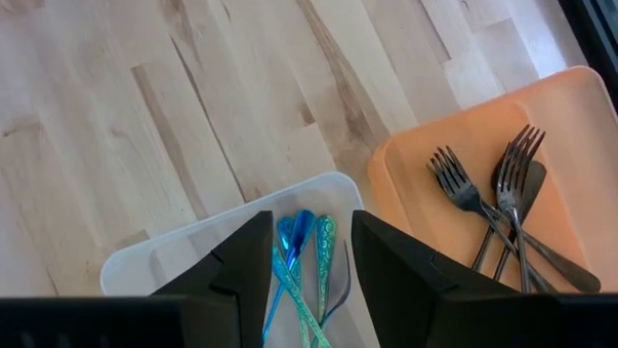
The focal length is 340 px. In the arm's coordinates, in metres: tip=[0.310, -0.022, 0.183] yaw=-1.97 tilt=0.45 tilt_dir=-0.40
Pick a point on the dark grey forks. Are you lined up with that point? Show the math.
Dark grey forks: at (501, 198)
Going straight down, the gripper lands at: (300, 211)
Offset right in the image ~ 0.183 m
Offset up in the image ~ 0.012 m
Image right, in the arm's axes = (cos(yaw), sin(yaw)) = (cos(-1.97), sin(-1.97)) = (-0.389, -0.921)
Image up, in the arm's axes = (-sin(yaw), cos(yaw)) = (0.921, -0.389)
Move = offset right * image right + offset up * image up = 0.183 * (-0.389, -0.921) + 0.012 * (0.921, -0.389) = (-0.060, -0.173) m
Goal = tip + move = (0.310, -0.022) + (-0.060, -0.173) = (0.250, -0.195) m
Distance to move = sqrt((-0.060)**2 + (-0.173)**2) = 0.183 m
Lined up (within 0.02 m)? 0.183 >= 0.02, so no
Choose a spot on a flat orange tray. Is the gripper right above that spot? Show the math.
Flat orange tray: at (567, 122)
Going straight down, the gripper lands at: (300, 211)
Offset right in the image ~ 0.255 m
Offset up in the image ~ 0.084 m
Image right, in the arm's axes = (cos(yaw), sin(yaw)) = (cos(-1.97), sin(-1.97)) = (-0.389, -0.921)
Image up, in the arm's axes = (-sin(yaw), cos(yaw)) = (0.921, -0.389)
Move = offset right * image right + offset up * image up = 0.255 * (-0.389, -0.921) + 0.084 * (0.921, -0.389) = (-0.022, -0.268) m
Goal = tip + move = (0.310, -0.022) + (-0.022, -0.268) = (0.288, -0.290) m
Distance to move = sqrt((-0.022)**2 + (-0.268)**2) = 0.269 m
Lined up (within 0.02 m)? 0.269 >= 0.02, so no
